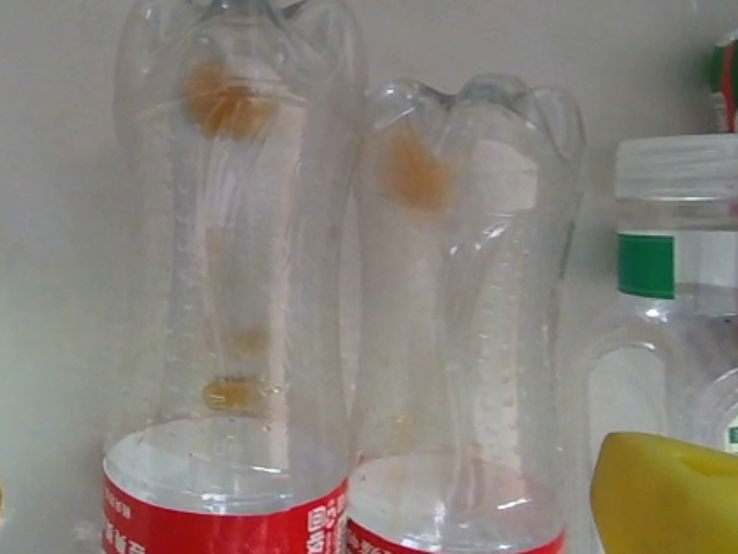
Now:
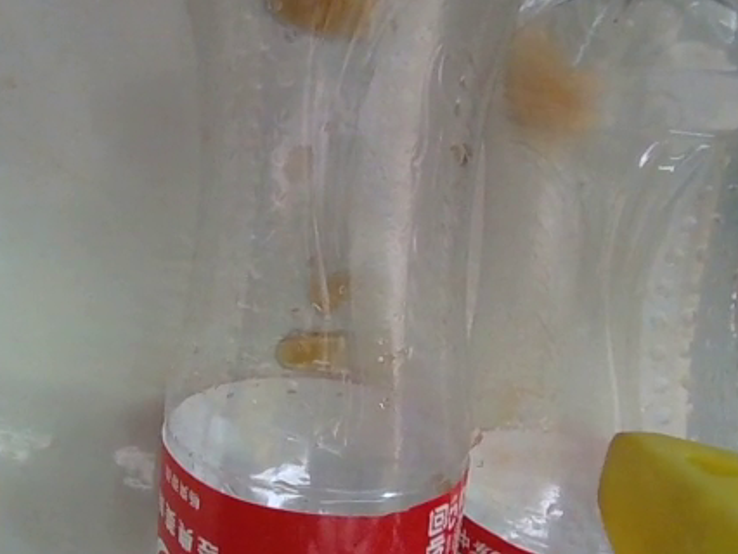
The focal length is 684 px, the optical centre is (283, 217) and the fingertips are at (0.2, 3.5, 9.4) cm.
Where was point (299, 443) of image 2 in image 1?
[204, 460]
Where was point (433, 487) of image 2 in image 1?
[311, 492]
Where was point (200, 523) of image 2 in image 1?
[131, 530]
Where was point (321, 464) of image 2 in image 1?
[221, 476]
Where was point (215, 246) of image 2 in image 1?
[140, 311]
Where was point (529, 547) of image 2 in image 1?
[400, 541]
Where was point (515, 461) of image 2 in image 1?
[388, 473]
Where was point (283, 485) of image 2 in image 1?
[193, 493]
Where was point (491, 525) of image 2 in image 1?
[373, 527]
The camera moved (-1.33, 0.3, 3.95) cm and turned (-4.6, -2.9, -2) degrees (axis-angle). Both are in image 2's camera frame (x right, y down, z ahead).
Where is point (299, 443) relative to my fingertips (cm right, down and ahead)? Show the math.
Match in image 1: (204, 460)
Lens distortion: small
With the camera's turn undone = (204, 460) rotated by (4.6, 2.9, 2) degrees = (233, 397)
Parallax in x = 233 - 299 = -66 px
Pixels from centre = 233 - 283 = -50 px
Depth = (focal length * move right - pixels from centre * move ahead) / parallax = (684 * (-1.33) - (-50) * 3.95) / (-66) = (-909.72 - (-197.5)) / (-66) = -712.22 / (-66) = 10.8 cm
Right of the camera = (x - centre x) * depth / focal length = (299 - 283) * 10.8 / 684 = 0.3 cm
Down from the camera = (y - centre y) * depth / focal length = (443 - 217) * 10.8 / 684 = 3.6 cm
Offset = (right, down, depth) - fingertips = (0.3, 3.6, 10.8) - (0.2, 3.5, 9.4) = (0.1, 0.1, 1.4) cm
Would the fingertips close on that exact spot? maybe
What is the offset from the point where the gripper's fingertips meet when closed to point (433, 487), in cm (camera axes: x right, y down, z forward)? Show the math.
Match in image 1: (311, 492)
Lens distortion: small
With the camera's turn undone = (311, 492) rotated by (4.6, 2.9, 2) degrees = (336, 432)
Parallax in x = 336 - 433 = -97 px
Pixels from centre = 336 - 283 = 53 px
Depth = (focal length * move right - pixels from centre * move ahead) / parallax = (684 * (-1.33) - 53 * 3.95) / (-97) = (-909.72 - 209.35) / (-97) = -1119.07 / (-97) = 11.5 cm
Right of the camera = (x - centre x) * depth / focal length = (433 - 283) * 11.5 / 684 = 2.5 cm
Down from the camera = (y - centre y) * depth / focal length = (487 - 217) * 11.5 / 684 = 4.5 cm
Offset = (right, down, depth) - fingertips = (2.5, 4.5, 11.5) - (0.2, 3.5, 9.4) = (2.3, 1.0, 2.1) cm
Would the fingertips close on that exact spot? no
